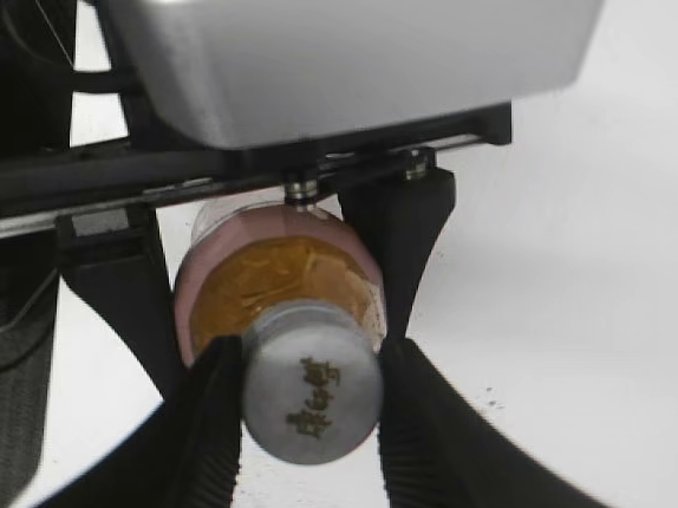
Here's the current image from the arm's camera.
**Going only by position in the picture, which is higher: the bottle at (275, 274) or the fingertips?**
The bottle at (275, 274).

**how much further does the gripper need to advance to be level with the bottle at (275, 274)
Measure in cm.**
2.9cm.

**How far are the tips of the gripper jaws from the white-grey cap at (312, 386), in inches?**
0.4in.

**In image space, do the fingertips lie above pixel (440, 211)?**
No.

